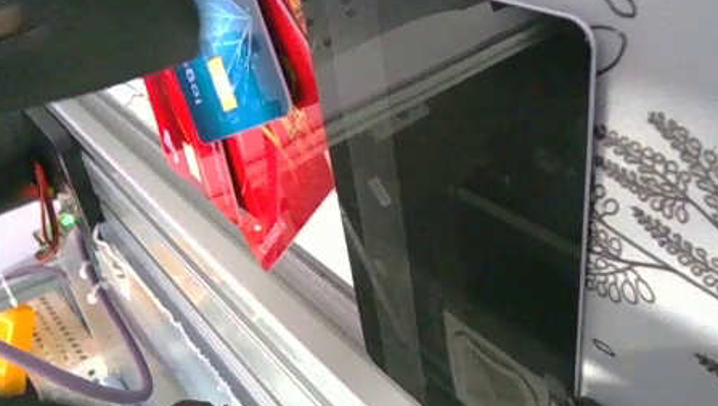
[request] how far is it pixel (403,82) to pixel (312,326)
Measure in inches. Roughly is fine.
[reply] 4 inches.
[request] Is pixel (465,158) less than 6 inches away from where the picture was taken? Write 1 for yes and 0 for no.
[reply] 1
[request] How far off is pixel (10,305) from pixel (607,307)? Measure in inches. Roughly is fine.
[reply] 32 inches.
